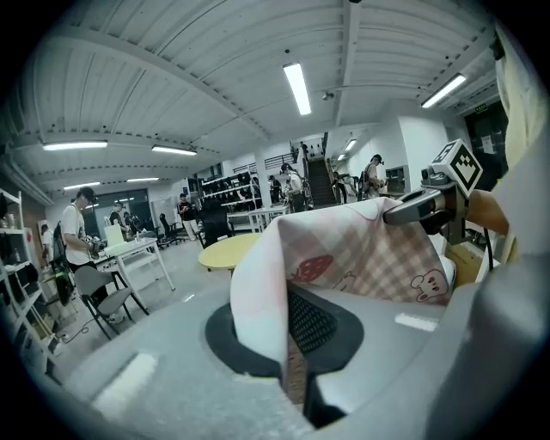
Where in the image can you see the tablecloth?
(360, 258)

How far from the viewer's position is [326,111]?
7.932 feet

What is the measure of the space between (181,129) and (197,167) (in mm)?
2703

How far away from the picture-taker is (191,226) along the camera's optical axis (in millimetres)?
3887

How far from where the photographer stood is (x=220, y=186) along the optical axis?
389.3 centimetres

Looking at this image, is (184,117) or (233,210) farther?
(233,210)

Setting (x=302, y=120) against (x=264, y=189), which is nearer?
(x=302, y=120)

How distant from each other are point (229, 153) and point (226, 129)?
4.577 feet

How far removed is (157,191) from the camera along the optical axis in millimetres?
4316

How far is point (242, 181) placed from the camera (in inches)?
140.93

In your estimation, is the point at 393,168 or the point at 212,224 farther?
the point at 393,168

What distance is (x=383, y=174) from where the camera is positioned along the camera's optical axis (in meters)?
3.116

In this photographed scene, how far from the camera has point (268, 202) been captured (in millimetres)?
4038

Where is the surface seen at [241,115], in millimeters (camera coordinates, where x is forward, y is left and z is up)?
(2126, 700, 2020)

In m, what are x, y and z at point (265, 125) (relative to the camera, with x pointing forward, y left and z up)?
(2.864, 0.268, 2.344)

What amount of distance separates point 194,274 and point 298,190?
2.437 m

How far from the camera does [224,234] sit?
2284 millimetres

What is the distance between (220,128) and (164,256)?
356.5cm
